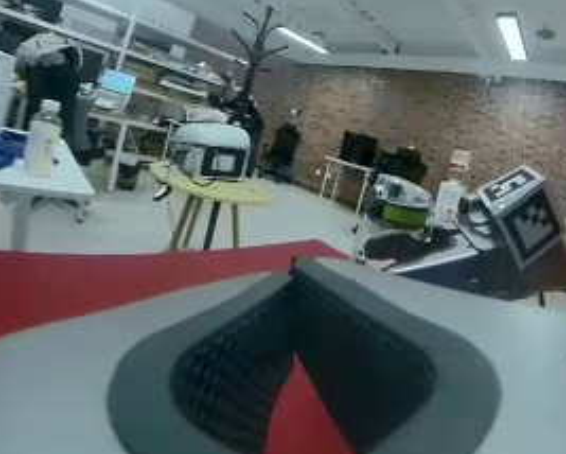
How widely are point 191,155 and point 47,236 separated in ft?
3.999

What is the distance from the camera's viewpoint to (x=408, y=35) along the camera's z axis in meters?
3.914

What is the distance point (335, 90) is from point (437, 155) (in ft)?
7.173

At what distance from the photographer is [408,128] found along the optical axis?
14.756 feet

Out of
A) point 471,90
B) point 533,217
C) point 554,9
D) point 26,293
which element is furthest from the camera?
point 471,90

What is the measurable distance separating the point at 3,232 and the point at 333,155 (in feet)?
15.395

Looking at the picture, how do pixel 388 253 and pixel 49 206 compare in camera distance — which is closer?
pixel 388 253

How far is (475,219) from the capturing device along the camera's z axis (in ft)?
1.011

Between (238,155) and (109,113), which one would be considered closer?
(238,155)

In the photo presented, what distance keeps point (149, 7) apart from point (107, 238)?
392.0cm

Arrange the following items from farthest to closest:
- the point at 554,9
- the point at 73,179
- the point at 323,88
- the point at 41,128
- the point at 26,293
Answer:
1. the point at 323,88
2. the point at 554,9
3. the point at 73,179
4. the point at 41,128
5. the point at 26,293

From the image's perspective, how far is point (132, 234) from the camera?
2.293 m

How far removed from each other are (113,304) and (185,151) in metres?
1.061

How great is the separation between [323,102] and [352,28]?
1.527 metres

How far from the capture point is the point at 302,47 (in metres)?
5.256

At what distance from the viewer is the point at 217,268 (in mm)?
669

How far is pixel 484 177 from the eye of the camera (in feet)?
12.701

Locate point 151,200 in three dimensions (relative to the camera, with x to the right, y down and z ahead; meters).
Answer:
(-1.268, -0.206, 3.041)

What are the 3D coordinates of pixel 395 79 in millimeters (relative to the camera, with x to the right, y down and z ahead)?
(1828, -2258, 4543)

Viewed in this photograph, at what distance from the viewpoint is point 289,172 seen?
232.38 inches

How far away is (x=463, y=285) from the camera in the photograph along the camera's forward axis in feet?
0.984

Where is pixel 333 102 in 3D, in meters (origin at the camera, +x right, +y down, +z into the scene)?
(0.909, -2.140, 5.294)

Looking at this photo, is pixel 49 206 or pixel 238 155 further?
pixel 49 206
